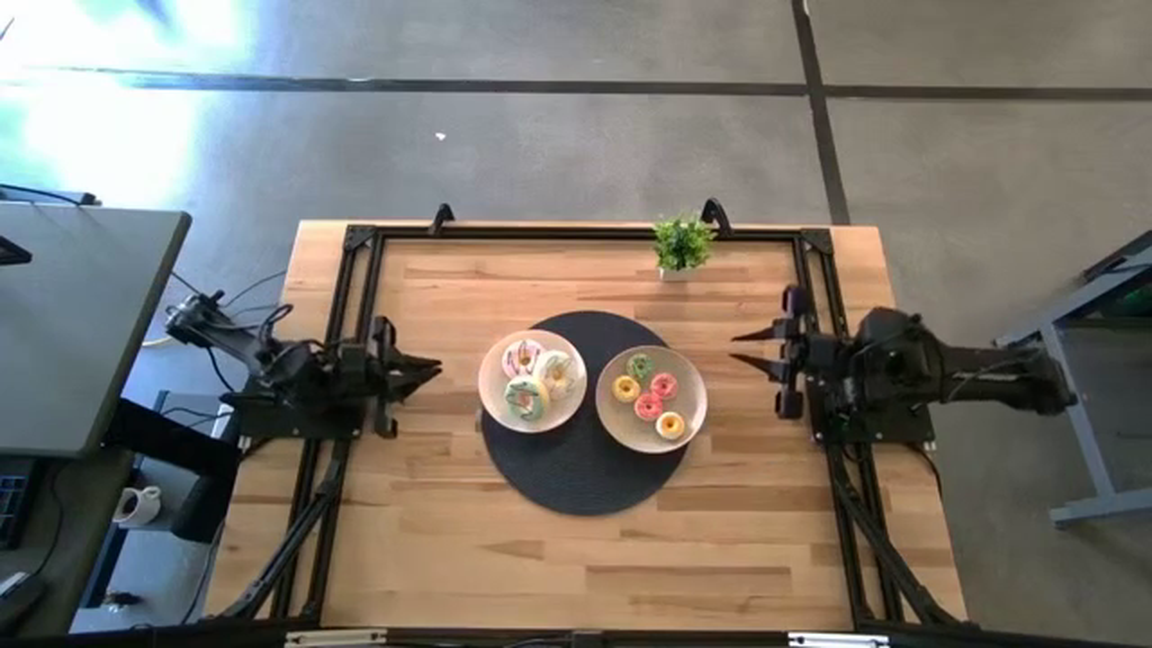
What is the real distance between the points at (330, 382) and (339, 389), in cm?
1.9
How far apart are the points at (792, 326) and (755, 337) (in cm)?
5.3
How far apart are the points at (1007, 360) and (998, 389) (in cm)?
9.1
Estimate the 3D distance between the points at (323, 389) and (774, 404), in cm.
65.5
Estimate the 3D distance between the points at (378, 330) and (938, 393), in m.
0.859
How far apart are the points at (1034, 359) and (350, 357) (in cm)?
94.9
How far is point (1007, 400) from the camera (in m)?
0.880
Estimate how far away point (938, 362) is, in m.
0.790
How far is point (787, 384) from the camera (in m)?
0.810
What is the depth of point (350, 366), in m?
0.770
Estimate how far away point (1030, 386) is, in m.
0.815
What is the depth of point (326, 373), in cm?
82.6
